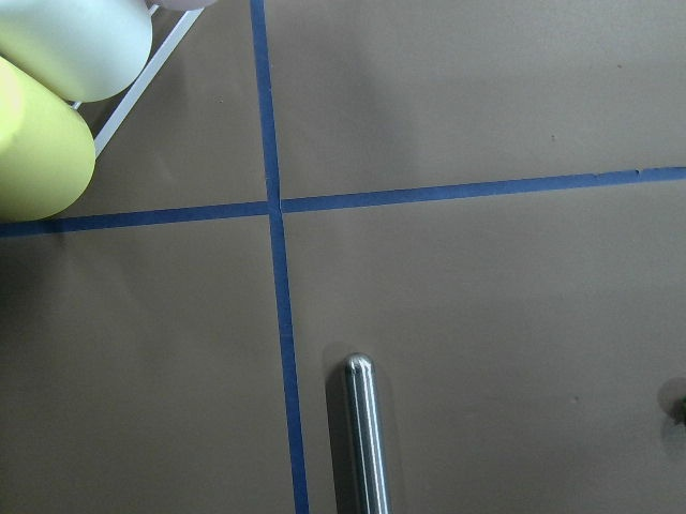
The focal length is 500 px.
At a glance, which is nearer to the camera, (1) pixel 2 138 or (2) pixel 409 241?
(1) pixel 2 138

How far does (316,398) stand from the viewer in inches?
14.12

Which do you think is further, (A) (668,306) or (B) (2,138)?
(A) (668,306)

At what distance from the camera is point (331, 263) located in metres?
0.358

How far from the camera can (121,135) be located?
0.354 m

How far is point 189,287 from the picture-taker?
1.169 feet

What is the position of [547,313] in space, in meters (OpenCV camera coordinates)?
(0.147, 0.039, 0.361)

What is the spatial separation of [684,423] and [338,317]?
26.6 cm

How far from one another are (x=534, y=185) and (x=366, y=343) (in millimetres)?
167

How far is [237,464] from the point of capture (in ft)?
1.172

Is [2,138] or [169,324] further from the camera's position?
[169,324]

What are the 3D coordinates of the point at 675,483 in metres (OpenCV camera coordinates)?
(0.244, 0.165, 0.363)

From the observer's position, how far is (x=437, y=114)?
35.9cm

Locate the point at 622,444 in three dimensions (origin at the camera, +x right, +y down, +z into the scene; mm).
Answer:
(203, 135, 363)

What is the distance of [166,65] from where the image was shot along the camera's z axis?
1.163ft

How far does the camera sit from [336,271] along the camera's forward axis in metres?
0.358

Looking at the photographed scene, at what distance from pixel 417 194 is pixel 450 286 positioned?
7.1 cm

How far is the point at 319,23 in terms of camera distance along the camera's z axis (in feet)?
1.169

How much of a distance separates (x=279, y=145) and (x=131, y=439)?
23.6 cm

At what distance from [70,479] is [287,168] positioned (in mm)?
271

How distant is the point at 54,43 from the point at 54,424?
0.262 metres
